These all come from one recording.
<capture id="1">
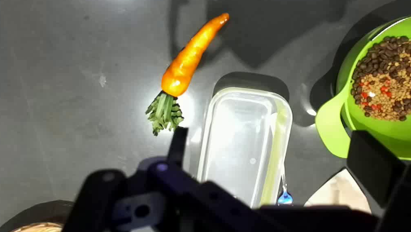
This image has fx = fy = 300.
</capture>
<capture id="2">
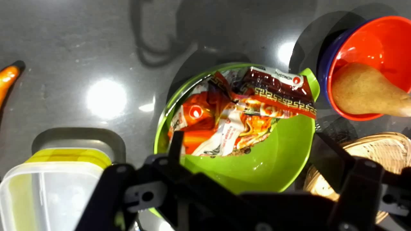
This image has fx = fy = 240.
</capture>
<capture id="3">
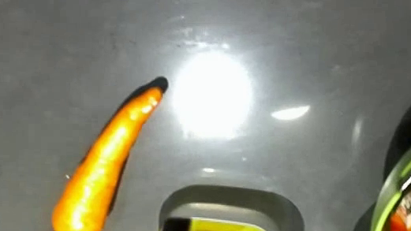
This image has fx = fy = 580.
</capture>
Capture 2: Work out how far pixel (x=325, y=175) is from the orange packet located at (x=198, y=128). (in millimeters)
113

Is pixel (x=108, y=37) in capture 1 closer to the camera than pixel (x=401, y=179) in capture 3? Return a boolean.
false

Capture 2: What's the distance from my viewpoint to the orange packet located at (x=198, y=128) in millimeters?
220

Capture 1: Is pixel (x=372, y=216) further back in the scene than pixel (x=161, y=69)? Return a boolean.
false

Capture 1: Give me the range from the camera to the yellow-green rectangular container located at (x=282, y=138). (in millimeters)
423

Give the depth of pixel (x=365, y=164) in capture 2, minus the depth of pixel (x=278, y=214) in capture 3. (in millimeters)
-333

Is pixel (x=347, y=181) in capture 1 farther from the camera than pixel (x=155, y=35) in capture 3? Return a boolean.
true

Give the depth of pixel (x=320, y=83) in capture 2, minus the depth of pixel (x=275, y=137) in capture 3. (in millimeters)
-98

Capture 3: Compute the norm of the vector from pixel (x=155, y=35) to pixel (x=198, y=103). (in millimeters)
56

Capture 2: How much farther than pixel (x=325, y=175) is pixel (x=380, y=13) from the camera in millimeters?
199

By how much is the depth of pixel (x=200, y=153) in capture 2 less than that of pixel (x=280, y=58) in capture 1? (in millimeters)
211

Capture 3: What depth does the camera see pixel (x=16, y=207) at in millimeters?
484

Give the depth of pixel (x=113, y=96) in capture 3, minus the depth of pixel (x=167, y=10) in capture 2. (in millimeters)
155

